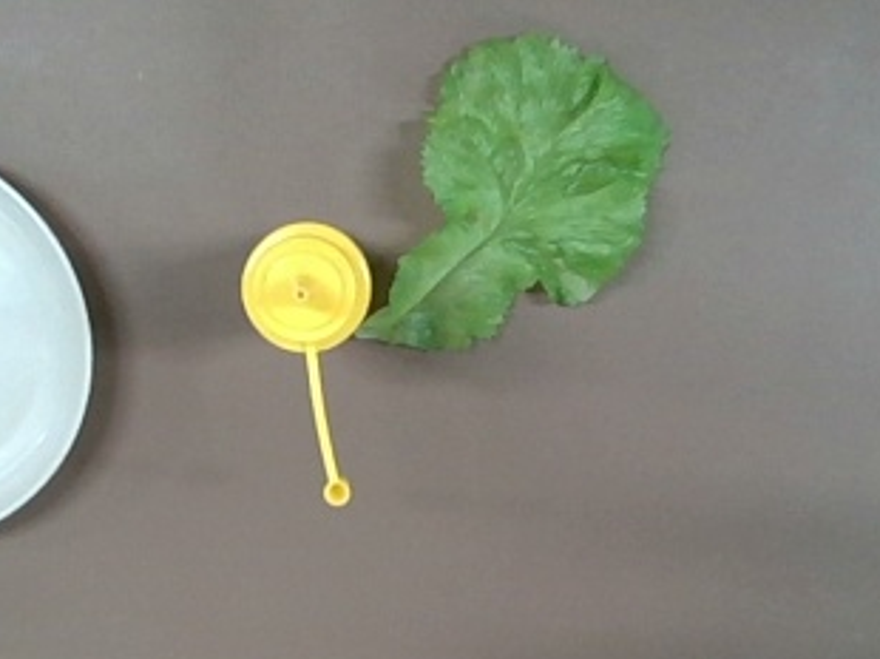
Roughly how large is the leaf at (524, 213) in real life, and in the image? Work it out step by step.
Actual size ≈ 14.0 cm
Endpoints: (485, 339), (576, 52)
Apparent size = √((576 - 485)² + (339 - 52)²) = 301 px
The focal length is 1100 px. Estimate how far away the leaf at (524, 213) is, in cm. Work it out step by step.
Distance = focal length · actual size / apparent size = 1100 · 14.0 / 301 = 51.2 cm
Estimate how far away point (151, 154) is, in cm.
52.9
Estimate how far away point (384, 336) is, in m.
0.540
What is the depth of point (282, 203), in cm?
53.4
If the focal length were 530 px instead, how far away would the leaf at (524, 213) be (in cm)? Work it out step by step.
Distance = focal length · actual size / apparent size = 530 · 14.0 / 301 = 24.7 cm
